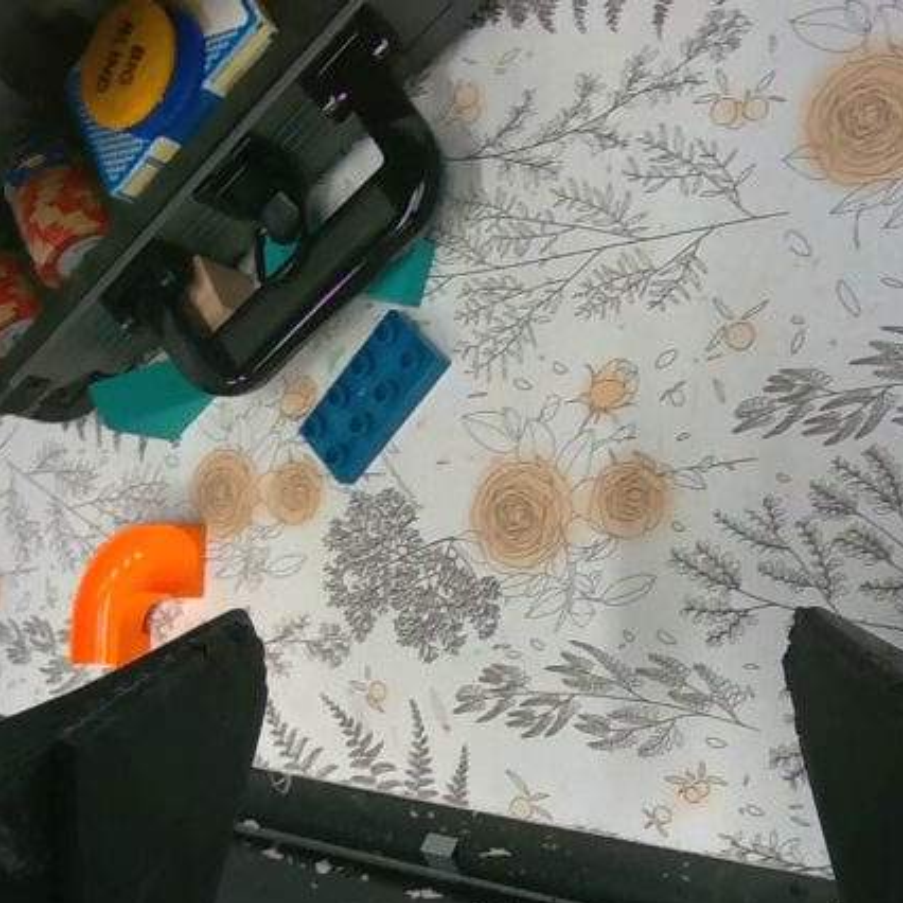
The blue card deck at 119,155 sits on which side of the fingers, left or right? For the blue card deck at 119,155, it's left.
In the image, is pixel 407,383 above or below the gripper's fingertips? In the image, pixel 407,383 is above the gripper's fingertips.
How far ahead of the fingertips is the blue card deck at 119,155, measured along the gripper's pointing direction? Around 25.0 cm to go.
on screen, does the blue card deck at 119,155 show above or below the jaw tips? In the photo, the blue card deck at 119,155 is above the jaw tips.
